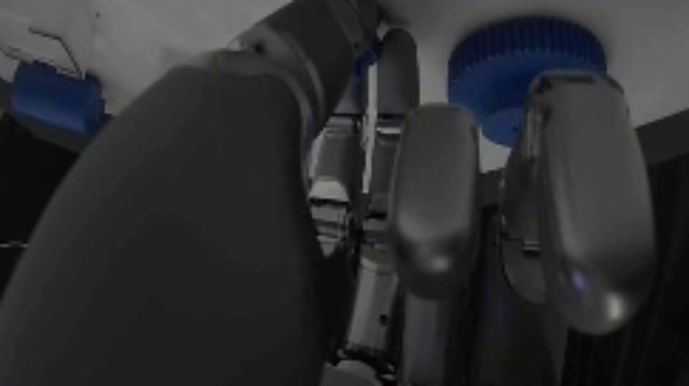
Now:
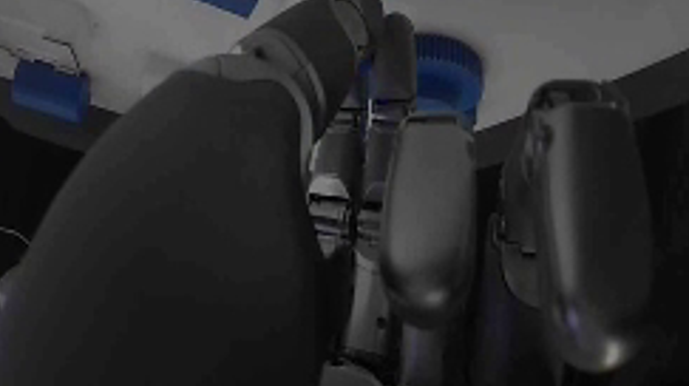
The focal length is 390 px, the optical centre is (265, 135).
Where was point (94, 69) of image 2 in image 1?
[102, 72]
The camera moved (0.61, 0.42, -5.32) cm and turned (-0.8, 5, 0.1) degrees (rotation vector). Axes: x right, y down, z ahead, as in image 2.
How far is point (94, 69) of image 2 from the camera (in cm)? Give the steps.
Same point in image 1: (102, 72)
Lens distortion: too large to triangulate
Depth by eye ≈ 29.2 cm
